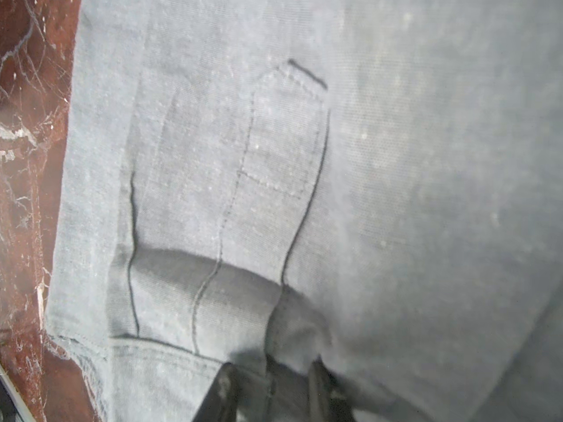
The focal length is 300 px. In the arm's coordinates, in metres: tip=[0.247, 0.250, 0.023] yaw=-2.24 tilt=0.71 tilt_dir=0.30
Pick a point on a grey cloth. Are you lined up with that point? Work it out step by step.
Grey cloth: at (360, 120)
Going straight down, the gripper lands at: (265, 377)
Error right in the image ≈ 0.028 m
Error up in the image ≈ 0.071 m
Image right, in the arm's axes = (cos(yaw), sin(yaw)) = (cos(-2.24), sin(-2.24)) = (-0.620, -0.784)
Image up, in the arm's axes = (-sin(yaw), cos(yaw)) = (0.784, -0.620)
Move = error right * image right + error up * image up = 0.028 * (-0.620, -0.784) + 0.071 * (0.784, -0.620) = (0.038, -0.066) m
New position = tip + move = (0.247, 0.250) + (0.038, -0.066) = (0.285, 0.184) m
Distance to move = sqrt(0.038^2 + (-0.066)^2) = 0.076 m
Lined up (within 0.02 m)? 0.076 >= 0.02, so no
